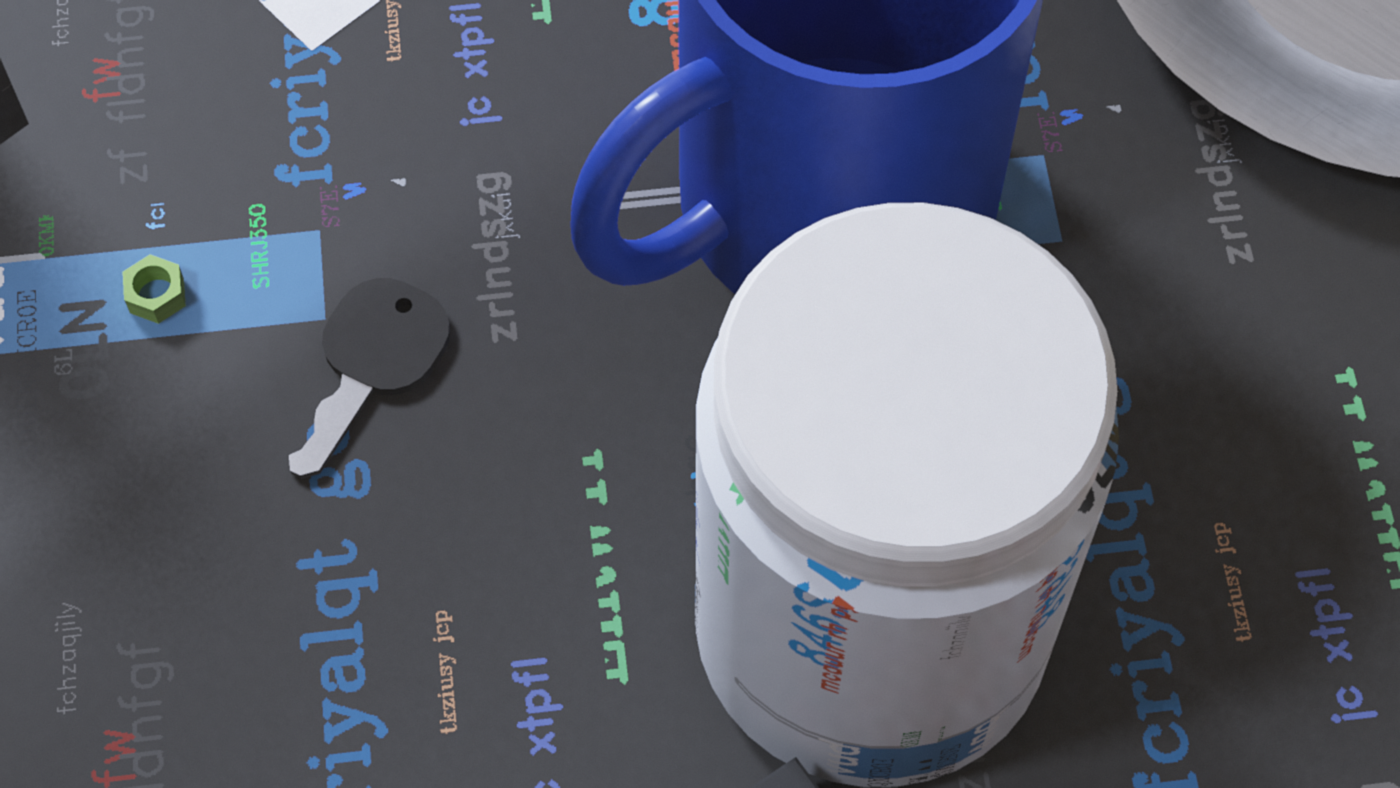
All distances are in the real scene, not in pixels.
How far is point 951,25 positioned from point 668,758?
179 millimetres

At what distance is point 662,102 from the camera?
19.52 inches

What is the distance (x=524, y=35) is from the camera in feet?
1.99

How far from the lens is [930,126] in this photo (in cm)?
49.9

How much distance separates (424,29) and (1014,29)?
177 millimetres

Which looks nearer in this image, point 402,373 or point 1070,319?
point 1070,319

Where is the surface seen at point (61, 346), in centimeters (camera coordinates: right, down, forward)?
(-14.6, -1.1, 56.9)

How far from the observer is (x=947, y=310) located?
0.44 metres

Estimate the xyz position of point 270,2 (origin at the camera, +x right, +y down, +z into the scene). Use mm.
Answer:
(-105, -96, 611)

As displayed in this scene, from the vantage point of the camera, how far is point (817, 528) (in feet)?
1.37

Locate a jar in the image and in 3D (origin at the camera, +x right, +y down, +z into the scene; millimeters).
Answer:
[896, 488], at (33, 16, 421)

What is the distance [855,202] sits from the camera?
521mm

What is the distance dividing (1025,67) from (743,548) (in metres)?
0.14

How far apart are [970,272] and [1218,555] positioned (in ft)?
0.45

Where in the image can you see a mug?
(809, 125)

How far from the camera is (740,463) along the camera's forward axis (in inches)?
16.73

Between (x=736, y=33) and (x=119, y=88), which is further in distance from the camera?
(x=119, y=88)

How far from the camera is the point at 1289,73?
0.59m

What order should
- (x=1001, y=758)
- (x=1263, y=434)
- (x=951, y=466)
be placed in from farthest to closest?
(x=1263, y=434) > (x=1001, y=758) > (x=951, y=466)
